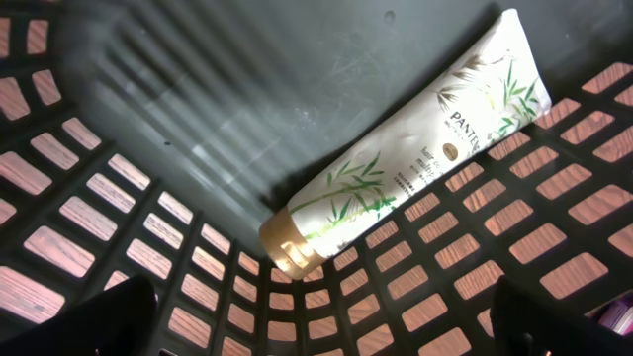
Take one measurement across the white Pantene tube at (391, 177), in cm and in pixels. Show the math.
Actual span ≈ 20.9 cm
Endpoints: (285, 271), (531, 56)
Span in pixels = √((531 − 285)² + (271 − 56)²) = 327 px
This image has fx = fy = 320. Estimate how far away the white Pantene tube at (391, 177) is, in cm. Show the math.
Distance from the camera = focal length × actual span / span in pixels = 320 × 20.9 / 327 = 20.5 cm
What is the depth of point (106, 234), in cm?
15.9
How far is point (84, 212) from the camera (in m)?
0.156
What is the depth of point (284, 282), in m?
0.248
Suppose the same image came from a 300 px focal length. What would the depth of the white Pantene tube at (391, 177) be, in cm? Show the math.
Distance from the camera = focal length × actual span / span in pixels = 300 × 20.9 / 327 = 19.2 cm
